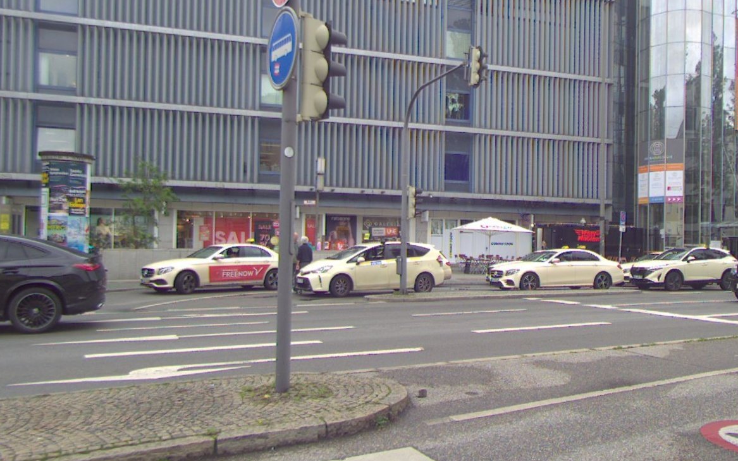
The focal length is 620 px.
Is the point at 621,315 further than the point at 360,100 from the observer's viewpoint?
No

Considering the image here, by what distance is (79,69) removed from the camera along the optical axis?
3448cm

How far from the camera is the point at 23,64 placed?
112 feet

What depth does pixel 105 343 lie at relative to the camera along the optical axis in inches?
353

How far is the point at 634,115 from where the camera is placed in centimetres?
3830

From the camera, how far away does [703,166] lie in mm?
36528

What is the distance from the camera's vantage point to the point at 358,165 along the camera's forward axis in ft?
123

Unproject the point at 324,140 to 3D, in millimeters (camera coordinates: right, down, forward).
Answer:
(-2608, -5171, 37463)

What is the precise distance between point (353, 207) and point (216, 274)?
2014 cm

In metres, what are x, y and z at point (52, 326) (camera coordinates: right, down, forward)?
(-5.14, 1.51, 10.69)

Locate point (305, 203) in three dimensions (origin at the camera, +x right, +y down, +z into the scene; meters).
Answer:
(-3.72, -1.55, 38.17)

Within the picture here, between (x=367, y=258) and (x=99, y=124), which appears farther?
(x=99, y=124)

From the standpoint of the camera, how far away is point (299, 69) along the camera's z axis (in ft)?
17.6

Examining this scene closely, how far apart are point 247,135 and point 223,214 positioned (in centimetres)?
535

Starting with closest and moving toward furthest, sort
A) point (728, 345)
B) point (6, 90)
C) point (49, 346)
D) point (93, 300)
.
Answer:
point (728, 345) → point (49, 346) → point (93, 300) → point (6, 90)

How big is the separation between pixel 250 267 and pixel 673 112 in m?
28.6

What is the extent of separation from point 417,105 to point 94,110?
17930mm

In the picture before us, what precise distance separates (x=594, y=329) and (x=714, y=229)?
31.7 metres

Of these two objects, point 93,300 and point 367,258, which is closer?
point 93,300

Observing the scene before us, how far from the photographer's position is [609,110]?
4106 cm

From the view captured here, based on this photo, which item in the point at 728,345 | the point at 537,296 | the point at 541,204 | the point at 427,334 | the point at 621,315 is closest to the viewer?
the point at 728,345

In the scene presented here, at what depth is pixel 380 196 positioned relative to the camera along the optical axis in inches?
1505

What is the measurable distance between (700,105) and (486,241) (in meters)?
16.2
